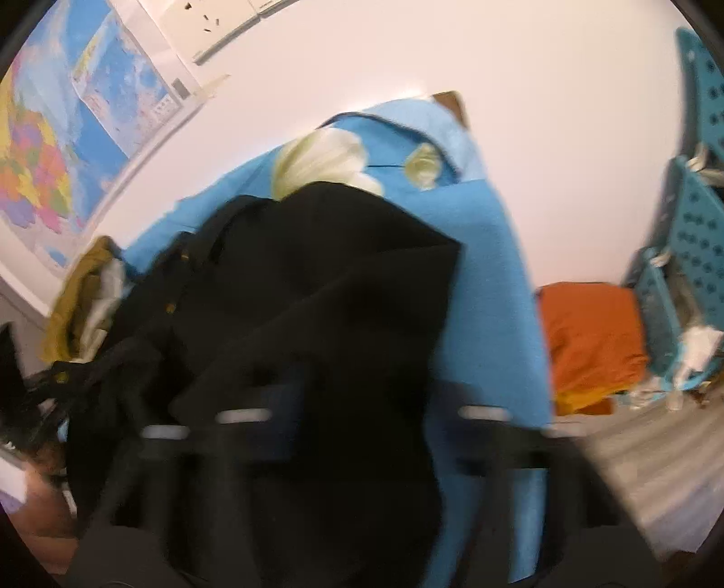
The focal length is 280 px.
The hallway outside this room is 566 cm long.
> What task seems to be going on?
Handling or folding clothes
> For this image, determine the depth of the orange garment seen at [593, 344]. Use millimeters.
383 mm
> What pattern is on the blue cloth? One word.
Floral
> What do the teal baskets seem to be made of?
They seem to be made of plastic.
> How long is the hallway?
The hallway is 566 cm long.
